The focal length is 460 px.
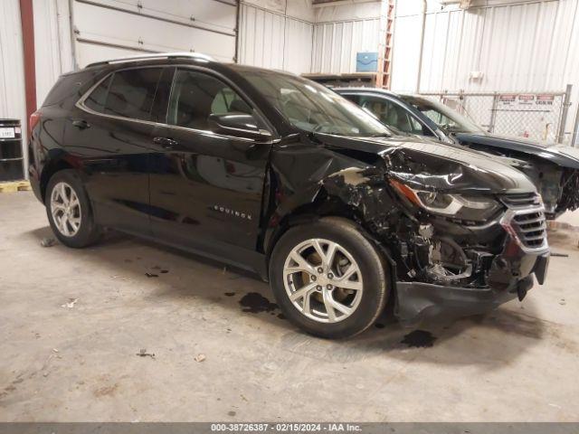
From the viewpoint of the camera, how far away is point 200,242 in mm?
3139

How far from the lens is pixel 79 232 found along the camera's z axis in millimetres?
3953

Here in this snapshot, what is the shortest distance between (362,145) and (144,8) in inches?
320

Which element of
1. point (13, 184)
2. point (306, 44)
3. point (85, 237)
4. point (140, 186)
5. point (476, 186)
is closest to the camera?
point (476, 186)

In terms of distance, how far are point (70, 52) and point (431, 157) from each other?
7622 millimetres

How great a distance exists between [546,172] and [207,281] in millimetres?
3871

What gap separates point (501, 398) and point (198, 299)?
76.7 inches

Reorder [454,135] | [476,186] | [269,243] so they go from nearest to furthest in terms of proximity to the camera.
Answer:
[476,186]
[269,243]
[454,135]

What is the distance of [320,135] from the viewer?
2.65m

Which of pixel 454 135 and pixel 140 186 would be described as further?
pixel 454 135

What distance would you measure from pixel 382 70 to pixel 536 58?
3.48m

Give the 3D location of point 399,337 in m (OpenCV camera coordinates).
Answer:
(0.67, 0.73, 2.76)

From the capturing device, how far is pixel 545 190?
16.4ft

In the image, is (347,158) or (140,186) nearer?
(347,158)

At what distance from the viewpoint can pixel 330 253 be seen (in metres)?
2.54

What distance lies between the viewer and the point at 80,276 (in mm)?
3518

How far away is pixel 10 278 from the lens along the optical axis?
3439 mm

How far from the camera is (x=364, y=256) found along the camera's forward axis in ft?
7.89

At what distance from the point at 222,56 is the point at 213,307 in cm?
910

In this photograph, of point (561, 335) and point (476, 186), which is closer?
point (476, 186)

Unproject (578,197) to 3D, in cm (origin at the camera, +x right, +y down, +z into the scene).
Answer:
(326, -22, 513)

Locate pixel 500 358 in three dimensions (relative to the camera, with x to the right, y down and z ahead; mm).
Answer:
(1202, 806, 2592)

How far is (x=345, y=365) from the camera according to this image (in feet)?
7.97
